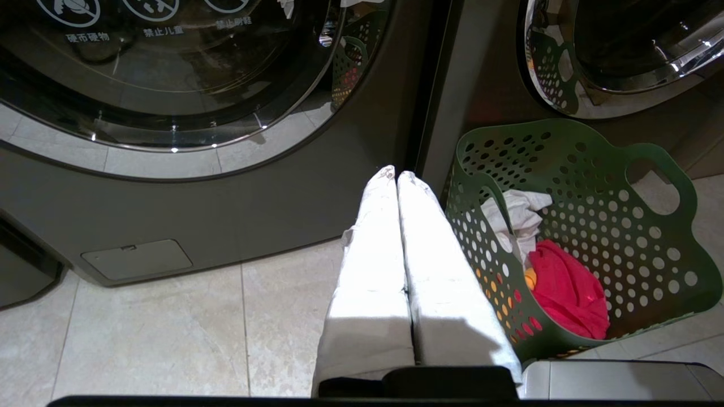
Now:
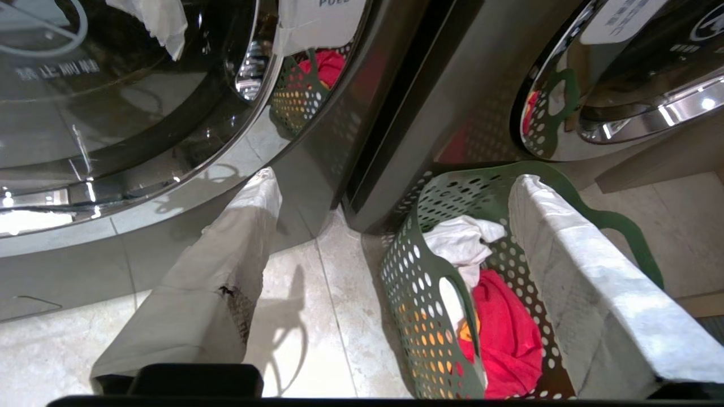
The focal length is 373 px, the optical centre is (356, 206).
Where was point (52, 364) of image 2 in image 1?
[183, 312]
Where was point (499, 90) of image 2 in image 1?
[501, 38]
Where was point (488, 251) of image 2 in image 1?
[538, 217]
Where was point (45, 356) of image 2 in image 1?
[178, 306]
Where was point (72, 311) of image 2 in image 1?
[197, 275]
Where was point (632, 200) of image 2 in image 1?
[707, 191]
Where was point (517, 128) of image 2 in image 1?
[529, 76]
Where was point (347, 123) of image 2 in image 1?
[393, 76]
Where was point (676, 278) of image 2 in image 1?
out of view
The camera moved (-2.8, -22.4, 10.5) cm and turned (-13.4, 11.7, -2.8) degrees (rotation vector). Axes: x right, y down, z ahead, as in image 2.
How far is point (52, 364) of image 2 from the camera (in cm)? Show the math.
Same point in image 1: (183, 312)
Lens distortion: small
With the camera's turn undone = (183, 312) rotated by (13.4, -11.7, 2.8) degrees = (85, 218)
Shift in y = 218 - 364 = -146 px
Pixels from centre = 218 - 206 = 12 px
Depth = (focal length · move down - pixels from centre · move ahead) / shift = (373 · (-22.4) - 12 · 10.5) / (-146) = (-8355.2 - 126) / (-146) = -8481.2 / (-146) = 58.1 cm
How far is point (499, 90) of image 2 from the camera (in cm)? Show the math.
Same point in image 1: (501, 38)
Lens distortion: small
With the camera's turn undone = (501, 38) rotated by (13.4, -11.7, 2.8) degrees = (443, -60)
Shift in y = -60 - 90 = -150 px
Pixels from centre = -60 - 206 = -266 px
Depth = (focal length · move down - pixels from centre · move ahead) / shift = (373 · (-22.4) - (-266) · 10.5) / (-150) = (-8355.2 - (-2793)) / (-150) = -5562.2 / (-150) = 37.1 cm
